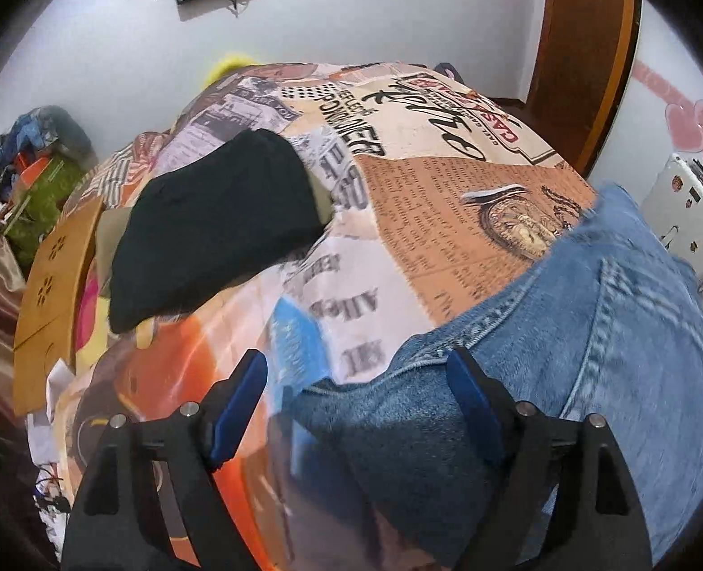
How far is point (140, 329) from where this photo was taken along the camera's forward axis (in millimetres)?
206

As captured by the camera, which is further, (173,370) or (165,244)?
(165,244)

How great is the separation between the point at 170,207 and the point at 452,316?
0.292 metres

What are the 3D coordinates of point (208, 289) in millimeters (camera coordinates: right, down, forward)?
(-122, 4, 214)

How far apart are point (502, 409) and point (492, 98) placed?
233.7 cm

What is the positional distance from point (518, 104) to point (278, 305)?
252.4cm

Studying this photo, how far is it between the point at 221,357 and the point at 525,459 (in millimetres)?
196

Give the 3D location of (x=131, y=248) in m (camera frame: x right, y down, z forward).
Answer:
(-0.231, -0.037, 0.220)

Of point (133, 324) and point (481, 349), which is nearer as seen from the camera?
point (481, 349)

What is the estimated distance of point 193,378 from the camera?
0.568 feet

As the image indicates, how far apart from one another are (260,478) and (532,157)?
1.613 ft

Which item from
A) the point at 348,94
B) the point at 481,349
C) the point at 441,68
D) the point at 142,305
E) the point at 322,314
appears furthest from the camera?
the point at 441,68

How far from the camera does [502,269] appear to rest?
0.592 feet

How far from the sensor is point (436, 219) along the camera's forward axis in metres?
0.232

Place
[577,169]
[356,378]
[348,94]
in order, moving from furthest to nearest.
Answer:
[577,169], [348,94], [356,378]

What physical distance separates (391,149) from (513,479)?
300mm

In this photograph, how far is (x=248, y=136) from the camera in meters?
0.305

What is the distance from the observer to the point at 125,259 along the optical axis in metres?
0.215

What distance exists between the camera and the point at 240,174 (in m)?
0.256

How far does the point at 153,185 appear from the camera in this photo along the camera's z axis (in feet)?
0.915

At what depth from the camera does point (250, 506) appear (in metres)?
0.118

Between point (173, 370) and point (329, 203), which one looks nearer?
point (173, 370)

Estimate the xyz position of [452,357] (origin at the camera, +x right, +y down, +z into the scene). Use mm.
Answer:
(38, 28, 99)
